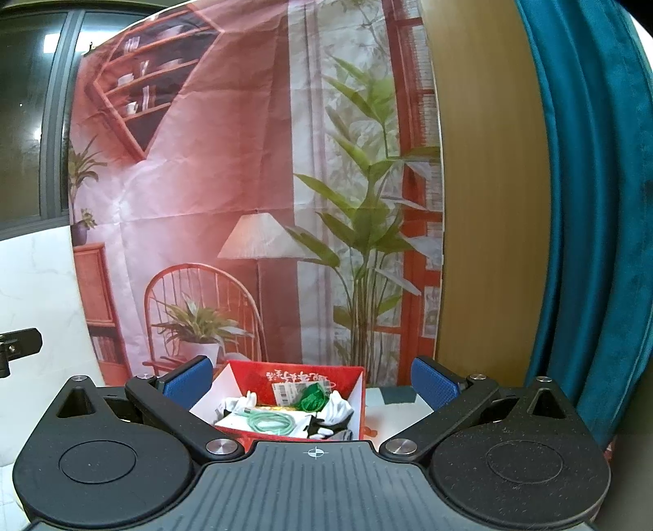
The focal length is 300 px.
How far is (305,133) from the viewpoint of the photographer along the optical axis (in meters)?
0.71

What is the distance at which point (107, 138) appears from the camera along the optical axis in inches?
29.73

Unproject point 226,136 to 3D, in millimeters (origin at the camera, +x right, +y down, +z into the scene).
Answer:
(-234, -403, 732)

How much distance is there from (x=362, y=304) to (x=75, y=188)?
3.493 feet

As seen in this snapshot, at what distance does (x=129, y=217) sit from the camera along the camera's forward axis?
81.8 centimetres

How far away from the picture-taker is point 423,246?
0.75 metres

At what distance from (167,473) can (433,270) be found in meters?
0.80

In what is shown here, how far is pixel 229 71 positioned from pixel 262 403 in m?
0.88

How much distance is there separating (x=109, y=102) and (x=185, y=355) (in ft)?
3.00

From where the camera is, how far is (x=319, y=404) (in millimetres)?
566

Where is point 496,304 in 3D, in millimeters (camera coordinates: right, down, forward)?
(465, 48, 674)

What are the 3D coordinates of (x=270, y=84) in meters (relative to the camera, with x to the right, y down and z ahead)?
(-0.115, -0.537, 0.684)

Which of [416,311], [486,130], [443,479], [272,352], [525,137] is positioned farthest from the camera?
[272,352]

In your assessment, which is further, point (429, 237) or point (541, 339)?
point (429, 237)

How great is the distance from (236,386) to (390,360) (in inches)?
17.24

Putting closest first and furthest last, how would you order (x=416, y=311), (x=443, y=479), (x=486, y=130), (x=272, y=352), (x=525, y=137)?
(x=443, y=479) < (x=525, y=137) < (x=486, y=130) < (x=416, y=311) < (x=272, y=352)

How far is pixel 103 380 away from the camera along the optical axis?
1015 millimetres

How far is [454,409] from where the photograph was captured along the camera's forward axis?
0.227 feet

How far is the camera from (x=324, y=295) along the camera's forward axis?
822 millimetres

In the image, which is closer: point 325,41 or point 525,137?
point 525,137

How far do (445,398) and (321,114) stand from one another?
77.1 cm

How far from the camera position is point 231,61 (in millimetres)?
664

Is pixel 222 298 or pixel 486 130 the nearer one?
pixel 486 130
